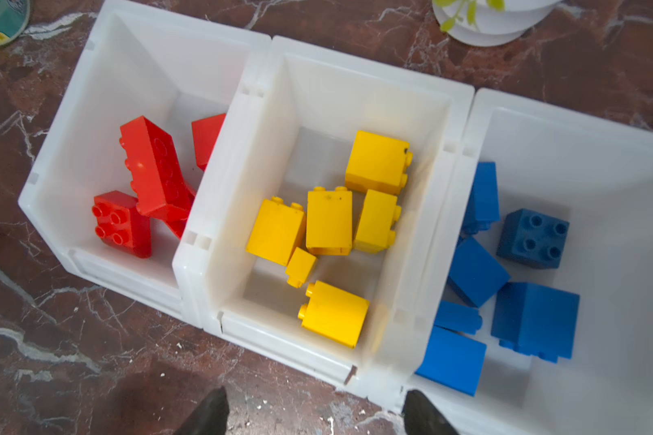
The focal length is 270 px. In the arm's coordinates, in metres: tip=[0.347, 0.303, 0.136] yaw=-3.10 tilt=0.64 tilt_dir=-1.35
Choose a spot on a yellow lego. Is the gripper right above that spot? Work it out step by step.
Yellow lego: pixel (334, 311)
Going straight down, the gripper lands at: (326, 351)
Offset right in the picture ≈ 0.005 m
Offset up in the picture ≈ 0.023 m
Picture right, in the arm's axes = (cos(yaw), sin(yaw)) = (cos(-3.10), sin(-3.10)) = (-0.999, -0.042)
Picture up, in the arm's axes = (-sin(yaw), cos(yaw)) = (0.042, -0.999)
Move = offset right × picture right + offset up × picture up = 0.005 × (-0.999, -0.042) + 0.023 × (0.042, -0.999) = (-0.004, -0.023) m
Goal = tip + move = (0.347, 0.303) + (-0.004, -0.023) = (0.343, 0.280) m
Distance to move = √((-0.004)² + (-0.023)²) = 0.023 m
Lined up (within 0.02 m)? 0.023 ≥ 0.02, so no
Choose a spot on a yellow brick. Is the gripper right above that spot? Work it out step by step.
Yellow brick: pixel (280, 225)
Going straight down, the gripper lands at: (326, 351)
Offset right in the picture ≈ -0.033 m
Offset up in the picture ≈ 0.079 m
Picture right, in the arm's axes = (cos(yaw), sin(yaw)) = (cos(-3.10), sin(-3.10)) = (-0.999, -0.042)
Picture up, in the arm's axes = (-sin(yaw), cos(yaw)) = (0.042, -0.999)
Move = offset right × picture right + offset up × picture up = -0.033 × (-0.999, -0.042) + 0.079 × (0.042, -0.999) = (0.036, -0.078) m
Goal = tip + move = (0.347, 0.303) + (0.036, -0.078) = (0.383, 0.225) m
Distance to move = √(0.036² + (-0.078)²) = 0.086 m
Lined up (within 0.02 m)? 0.086 ≥ 0.02, so no
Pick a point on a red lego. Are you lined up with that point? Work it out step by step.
Red lego: pixel (123, 229)
Going straight down, the gripper lands at: (326, 351)
Offset right in the picture ≈ -0.156 m
Offset up in the picture ≈ 0.081 m
Picture right, in the arm's axes = (cos(yaw), sin(yaw)) = (cos(-3.10), sin(-3.10)) = (-0.999, -0.042)
Picture up, in the arm's axes = (-sin(yaw), cos(yaw)) = (0.042, -0.999)
Move = offset right × picture right + offset up × picture up = -0.156 × (-0.999, -0.042) + 0.081 × (0.042, -0.999) = (0.159, -0.074) m
Goal = tip + move = (0.347, 0.303) + (0.159, -0.074) = (0.506, 0.229) m
Distance to move = √(0.159² + (-0.074)²) = 0.175 m
Lined up (within 0.02 m)? 0.175 ≥ 0.02, so no
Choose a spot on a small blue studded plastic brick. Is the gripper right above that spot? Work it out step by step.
Small blue studded plastic brick: pixel (534, 232)
Going straight down, the gripper lands at: (326, 351)
Offset right in the picture ≈ 0.145 m
Offset up in the picture ≈ 0.073 m
Picture right, in the arm's axes = (cos(yaw), sin(yaw)) = (cos(-3.10), sin(-3.10)) = (-0.999, -0.042)
Picture up, in the arm's axes = (-sin(yaw), cos(yaw)) = (0.042, -0.999)
Move = offset right × picture right + offset up × picture up = 0.145 × (-0.999, -0.042) + 0.073 × (0.042, -0.999) = (-0.142, -0.079) m
Goal = tip + move = (0.347, 0.303) + (-0.142, -0.079) = (0.205, 0.224) m
Distance to move = √((-0.142)² + (-0.079)²) = 0.162 m
Lined up (within 0.02 m)? 0.162 ≥ 0.02, so no
